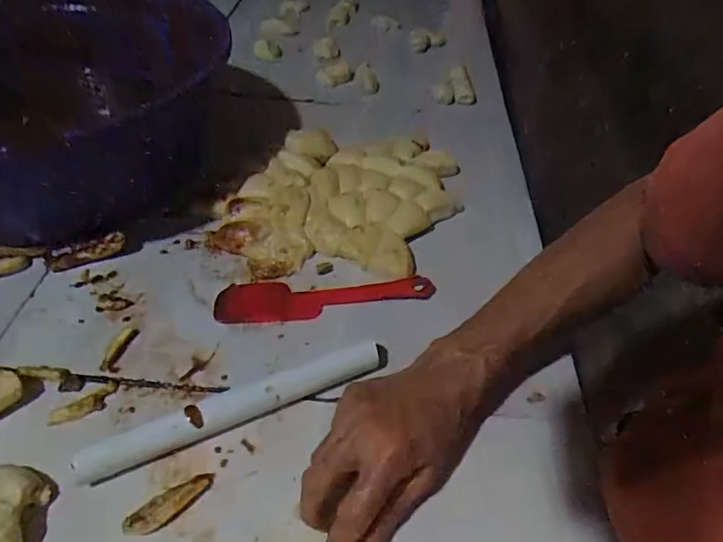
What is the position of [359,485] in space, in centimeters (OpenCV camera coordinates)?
(-0.1, 13.0, 31.0)

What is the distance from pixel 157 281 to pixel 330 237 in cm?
17.6

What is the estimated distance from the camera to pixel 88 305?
46.7cm

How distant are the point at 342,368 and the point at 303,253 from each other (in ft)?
0.502

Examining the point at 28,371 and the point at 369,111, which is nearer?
the point at 28,371

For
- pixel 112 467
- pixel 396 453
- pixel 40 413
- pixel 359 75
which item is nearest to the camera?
pixel 396 453

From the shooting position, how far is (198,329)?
0.454 meters

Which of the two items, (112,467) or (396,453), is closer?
(396,453)

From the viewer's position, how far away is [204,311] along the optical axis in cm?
47.0

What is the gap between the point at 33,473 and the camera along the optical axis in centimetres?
35.5

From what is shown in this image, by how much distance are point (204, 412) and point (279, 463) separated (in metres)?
0.067

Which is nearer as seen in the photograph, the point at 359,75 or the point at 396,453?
the point at 396,453

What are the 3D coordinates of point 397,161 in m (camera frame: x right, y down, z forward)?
(0.044, -0.132, 0.617)

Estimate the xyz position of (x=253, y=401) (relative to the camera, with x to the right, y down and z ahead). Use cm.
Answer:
(-8.2, 9.9, 38.7)

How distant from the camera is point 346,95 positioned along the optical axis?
2.718 feet

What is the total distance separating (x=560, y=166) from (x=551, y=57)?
0.155m

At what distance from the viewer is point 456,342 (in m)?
0.383

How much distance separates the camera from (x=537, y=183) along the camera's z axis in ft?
2.086

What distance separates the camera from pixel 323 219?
539 millimetres

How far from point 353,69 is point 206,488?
633 millimetres

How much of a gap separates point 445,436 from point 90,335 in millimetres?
321

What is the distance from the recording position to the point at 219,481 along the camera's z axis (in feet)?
1.195

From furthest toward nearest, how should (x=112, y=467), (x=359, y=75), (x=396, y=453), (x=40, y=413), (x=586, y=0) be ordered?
(x=359, y=75)
(x=586, y=0)
(x=40, y=413)
(x=112, y=467)
(x=396, y=453)
